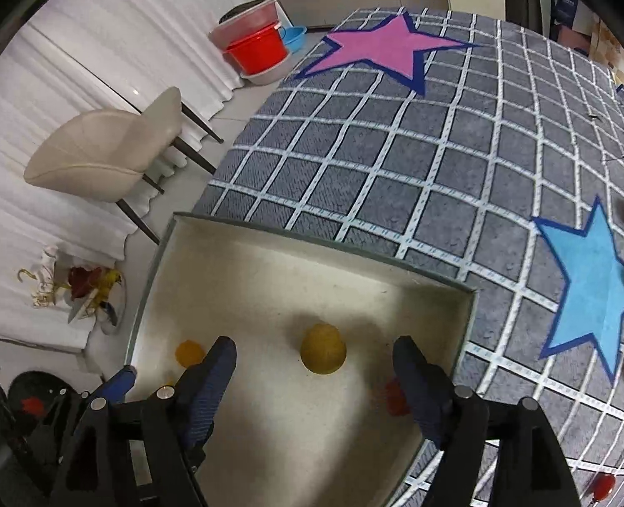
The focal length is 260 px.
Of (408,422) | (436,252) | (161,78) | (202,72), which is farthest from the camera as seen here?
(202,72)

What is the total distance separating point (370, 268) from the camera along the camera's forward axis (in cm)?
13.1

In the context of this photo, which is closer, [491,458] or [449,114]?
[491,458]

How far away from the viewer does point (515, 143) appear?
5.39 inches

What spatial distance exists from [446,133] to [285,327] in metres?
0.18

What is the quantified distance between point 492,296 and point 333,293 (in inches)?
3.80

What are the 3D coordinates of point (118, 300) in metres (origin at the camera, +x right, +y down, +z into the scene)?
(-1.060, 0.230, 1.089)

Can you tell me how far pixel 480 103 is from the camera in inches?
6.21

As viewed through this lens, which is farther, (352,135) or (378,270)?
(352,135)

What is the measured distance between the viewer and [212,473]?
13.1cm

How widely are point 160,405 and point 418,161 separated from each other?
0.640 feet

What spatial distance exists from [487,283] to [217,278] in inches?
7.23

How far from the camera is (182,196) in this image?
116.6 cm

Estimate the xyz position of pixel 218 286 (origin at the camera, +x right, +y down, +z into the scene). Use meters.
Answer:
(-0.070, 0.024, 0.182)

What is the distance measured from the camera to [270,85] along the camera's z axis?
4.085ft

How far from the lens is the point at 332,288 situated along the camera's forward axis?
0.501 feet

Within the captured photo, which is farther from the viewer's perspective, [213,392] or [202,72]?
[202,72]

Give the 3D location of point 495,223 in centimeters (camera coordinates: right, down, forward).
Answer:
(11.3, -2.1, 12.9)

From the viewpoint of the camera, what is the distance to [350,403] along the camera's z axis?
0.409 feet

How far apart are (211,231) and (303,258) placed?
79 millimetres

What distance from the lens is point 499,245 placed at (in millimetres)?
125

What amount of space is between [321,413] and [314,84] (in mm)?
291

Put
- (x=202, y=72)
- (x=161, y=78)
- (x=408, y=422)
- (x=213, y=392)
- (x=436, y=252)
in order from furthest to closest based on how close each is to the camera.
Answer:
1. (x=202, y=72)
2. (x=161, y=78)
3. (x=436, y=252)
4. (x=408, y=422)
5. (x=213, y=392)
